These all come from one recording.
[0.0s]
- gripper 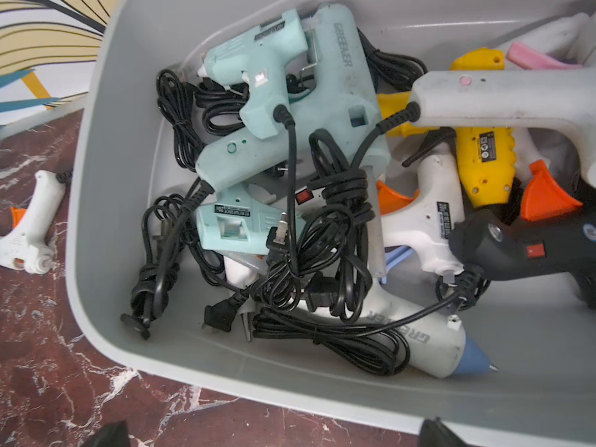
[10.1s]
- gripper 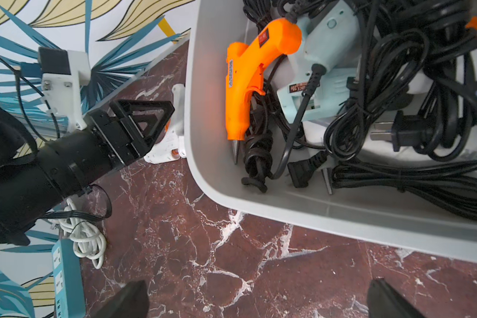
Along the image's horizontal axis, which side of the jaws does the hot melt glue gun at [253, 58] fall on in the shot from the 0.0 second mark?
Left.
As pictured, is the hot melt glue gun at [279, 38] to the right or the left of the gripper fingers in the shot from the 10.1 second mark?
Right.
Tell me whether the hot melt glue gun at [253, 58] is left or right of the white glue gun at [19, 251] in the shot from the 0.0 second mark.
Right.
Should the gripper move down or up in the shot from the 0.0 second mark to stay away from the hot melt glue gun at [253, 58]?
Down.
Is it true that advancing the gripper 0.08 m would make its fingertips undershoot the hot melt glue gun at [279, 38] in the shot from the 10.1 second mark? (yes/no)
Yes.
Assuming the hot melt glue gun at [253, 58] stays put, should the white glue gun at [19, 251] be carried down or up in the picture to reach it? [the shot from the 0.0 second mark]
Up.
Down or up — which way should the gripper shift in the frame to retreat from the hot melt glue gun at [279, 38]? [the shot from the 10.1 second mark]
Down.
